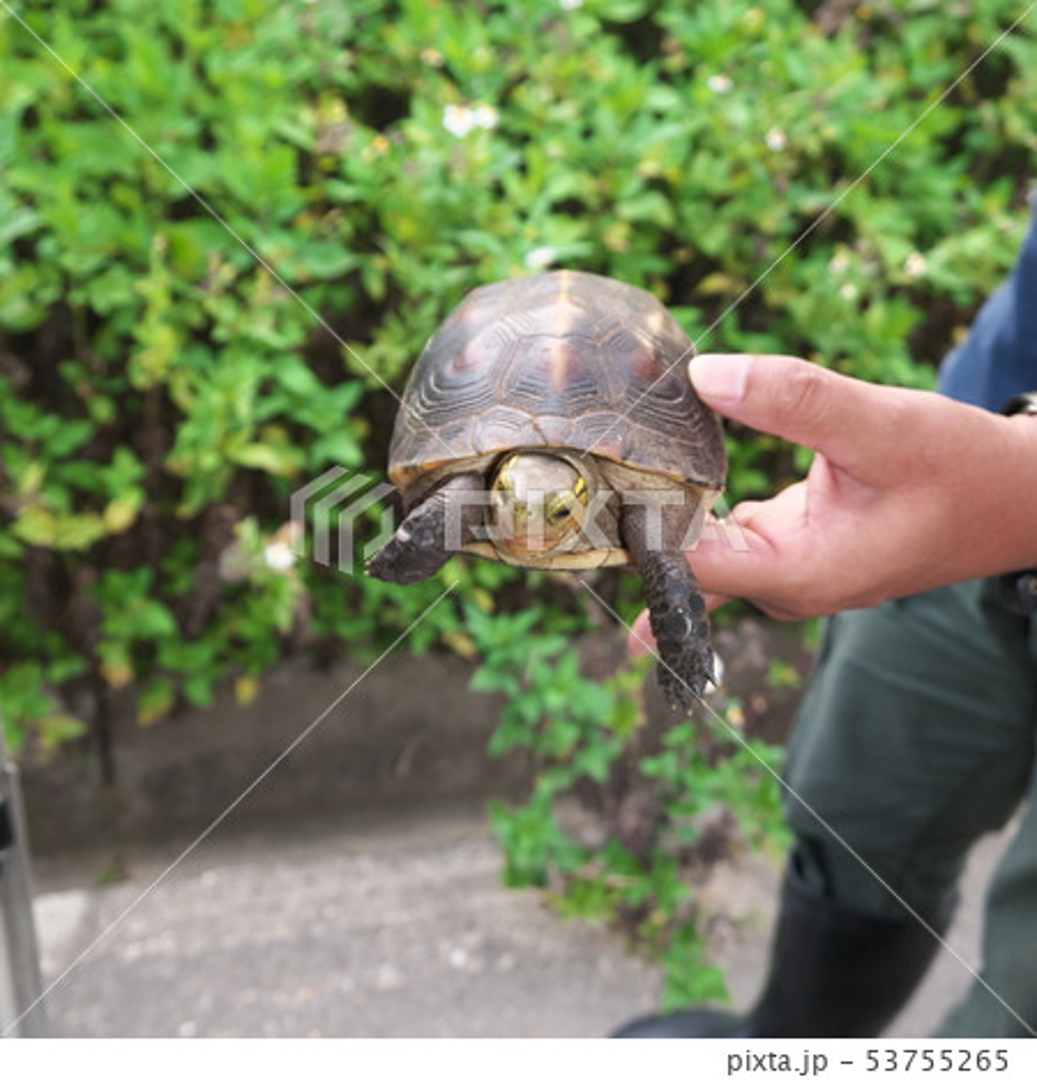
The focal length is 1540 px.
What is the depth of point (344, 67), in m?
0.598
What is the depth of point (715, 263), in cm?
56.8
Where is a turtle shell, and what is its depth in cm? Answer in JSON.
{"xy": [556, 383], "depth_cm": 49.8}
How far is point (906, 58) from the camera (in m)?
0.620
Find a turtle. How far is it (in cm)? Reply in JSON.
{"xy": [561, 450], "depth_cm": 50.5}
